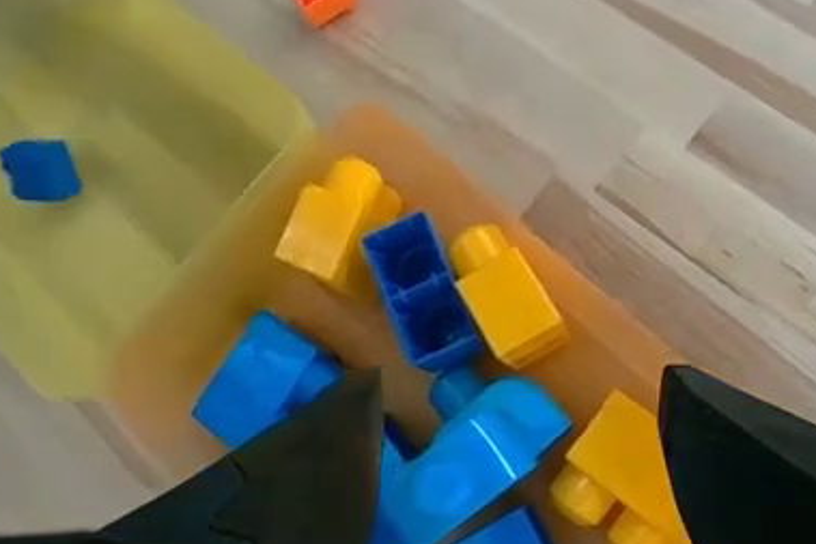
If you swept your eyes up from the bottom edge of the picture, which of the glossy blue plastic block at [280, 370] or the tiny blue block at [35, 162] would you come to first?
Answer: the glossy blue plastic block
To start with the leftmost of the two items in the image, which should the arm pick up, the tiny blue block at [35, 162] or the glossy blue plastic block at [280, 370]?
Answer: the tiny blue block
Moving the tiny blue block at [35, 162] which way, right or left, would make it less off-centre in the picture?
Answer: right
